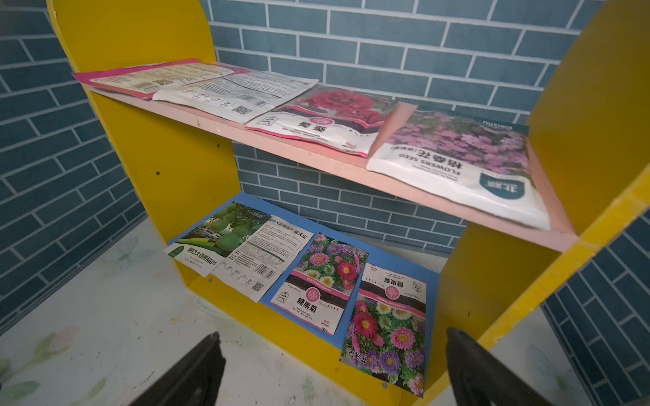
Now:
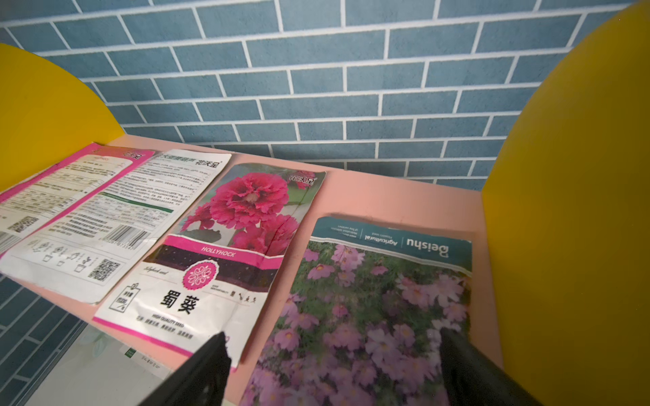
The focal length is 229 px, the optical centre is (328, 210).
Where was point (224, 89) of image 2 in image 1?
[299, 49]
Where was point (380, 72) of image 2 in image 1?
[434, 57]
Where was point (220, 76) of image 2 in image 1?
[300, 37]
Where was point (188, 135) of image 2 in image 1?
hidden
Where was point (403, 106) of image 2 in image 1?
[446, 91]
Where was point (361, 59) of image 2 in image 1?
[421, 43]
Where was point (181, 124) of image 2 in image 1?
hidden
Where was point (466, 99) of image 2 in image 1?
[500, 93]
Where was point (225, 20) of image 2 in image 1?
out of view
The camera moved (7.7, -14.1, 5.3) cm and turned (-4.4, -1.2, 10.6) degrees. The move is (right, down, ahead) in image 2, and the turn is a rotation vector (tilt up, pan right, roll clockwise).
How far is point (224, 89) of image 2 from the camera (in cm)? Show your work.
In image 1: (299, 49)
Lens distortion: small, but non-square pixels can throw off triangulation
Depth ≈ 43.2 cm
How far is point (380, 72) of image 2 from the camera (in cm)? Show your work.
In image 1: (434, 57)
Lens distortion: small, but non-square pixels can throw off triangulation
Depth ≈ 36.9 cm
